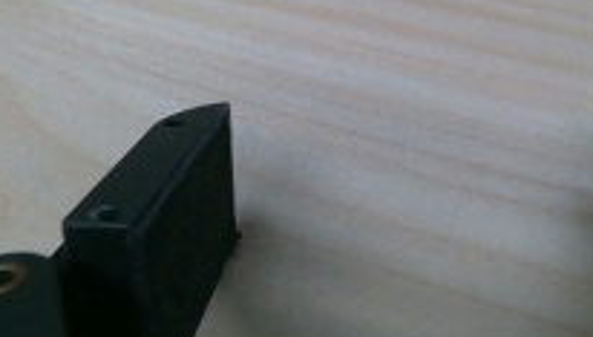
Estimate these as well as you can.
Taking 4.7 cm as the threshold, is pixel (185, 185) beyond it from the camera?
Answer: yep
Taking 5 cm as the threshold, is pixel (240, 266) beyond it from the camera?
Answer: yep
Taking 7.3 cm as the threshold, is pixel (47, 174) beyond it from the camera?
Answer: yep
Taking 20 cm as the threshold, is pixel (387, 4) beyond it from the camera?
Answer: nope
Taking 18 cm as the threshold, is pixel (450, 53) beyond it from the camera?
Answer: nope
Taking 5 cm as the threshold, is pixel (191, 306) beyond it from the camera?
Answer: yep
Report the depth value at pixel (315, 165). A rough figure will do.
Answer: 11 cm
